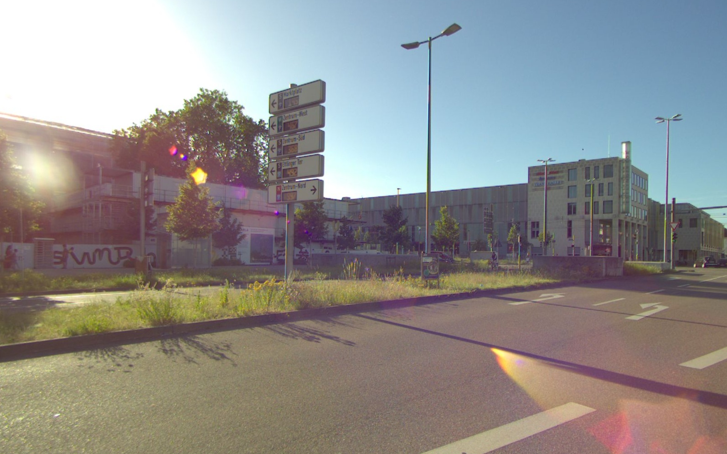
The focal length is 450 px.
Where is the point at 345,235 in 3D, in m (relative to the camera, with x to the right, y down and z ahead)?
(-2.42, 1.04, 57.95)

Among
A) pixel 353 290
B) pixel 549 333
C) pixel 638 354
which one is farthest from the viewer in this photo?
pixel 353 290

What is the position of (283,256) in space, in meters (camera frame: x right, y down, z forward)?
(-9.36, 3.23, 51.35)

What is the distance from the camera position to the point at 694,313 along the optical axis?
10852 millimetres

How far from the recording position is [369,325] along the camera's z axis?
7.83m

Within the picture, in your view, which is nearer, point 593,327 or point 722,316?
point 593,327

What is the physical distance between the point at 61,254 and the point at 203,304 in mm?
30496

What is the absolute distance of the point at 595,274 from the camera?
22.8 m

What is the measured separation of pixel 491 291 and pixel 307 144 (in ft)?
24.2

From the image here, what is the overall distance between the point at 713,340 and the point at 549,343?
9.81 ft

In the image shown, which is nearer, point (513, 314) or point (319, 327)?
point (319, 327)

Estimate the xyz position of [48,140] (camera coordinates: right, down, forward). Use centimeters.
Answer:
(-4930, -1307, 6834)

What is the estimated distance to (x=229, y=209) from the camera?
150 ft

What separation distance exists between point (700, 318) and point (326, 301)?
8139mm

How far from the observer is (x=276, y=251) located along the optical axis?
171 ft

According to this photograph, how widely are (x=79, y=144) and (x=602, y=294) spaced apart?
80.1 metres

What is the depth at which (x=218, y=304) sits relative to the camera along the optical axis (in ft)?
28.2

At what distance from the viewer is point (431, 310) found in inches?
387

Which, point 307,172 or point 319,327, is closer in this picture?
point 319,327

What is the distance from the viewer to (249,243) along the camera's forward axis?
49232 mm

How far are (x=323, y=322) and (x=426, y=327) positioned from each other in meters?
1.84

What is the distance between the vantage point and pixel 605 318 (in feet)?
31.7

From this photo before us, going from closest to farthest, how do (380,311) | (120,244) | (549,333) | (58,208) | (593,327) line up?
(549,333), (593,327), (380,311), (120,244), (58,208)
